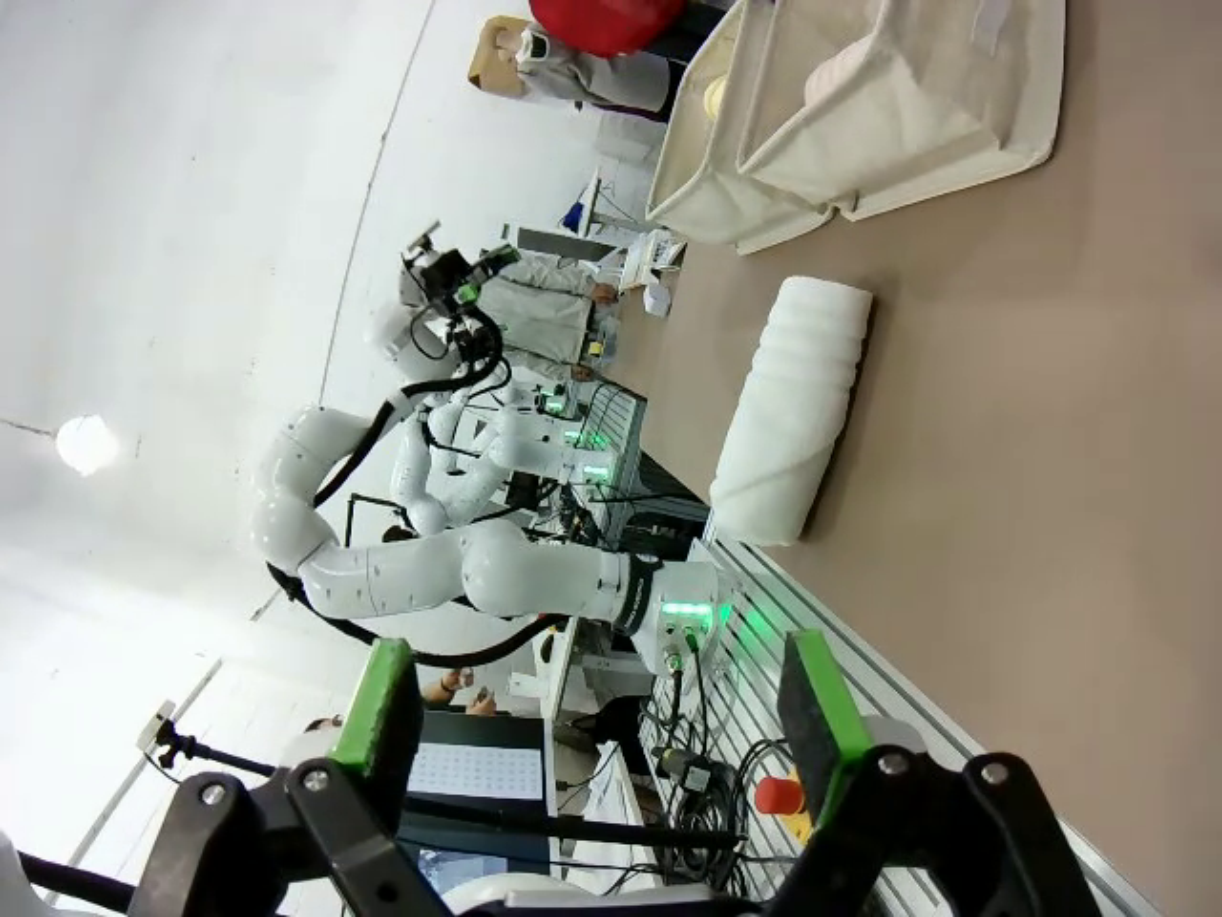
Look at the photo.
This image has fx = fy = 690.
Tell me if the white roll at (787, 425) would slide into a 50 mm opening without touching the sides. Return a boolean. false
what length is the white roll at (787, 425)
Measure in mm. 213 mm
